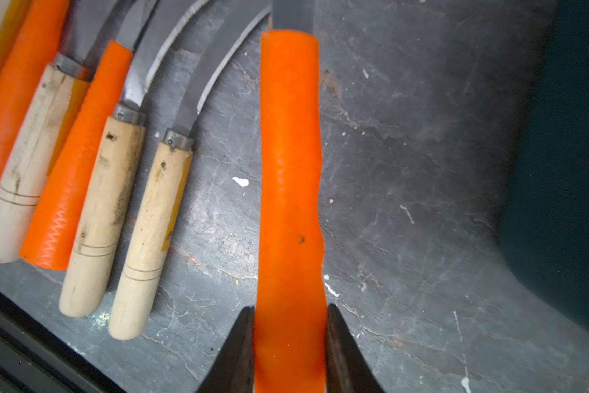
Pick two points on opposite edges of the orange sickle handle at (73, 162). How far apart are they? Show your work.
True span ~ 14.3 cm
Opposite edges: (41, 267), (111, 41)
Span in the image = sqrt((111 - 41)**2 + (267 - 41)**2) = 237 px
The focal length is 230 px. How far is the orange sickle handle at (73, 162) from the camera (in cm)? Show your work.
Depth = focal length * true span / span in the image = 230 * 14.3 / 237 = 13.9 cm
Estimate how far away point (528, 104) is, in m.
0.144
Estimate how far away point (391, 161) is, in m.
0.153
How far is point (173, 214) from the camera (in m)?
0.150
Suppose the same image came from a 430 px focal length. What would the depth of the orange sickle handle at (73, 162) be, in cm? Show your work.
Depth = focal length * true span / span in the image = 430 * 14.3 / 237 = 25.9 cm
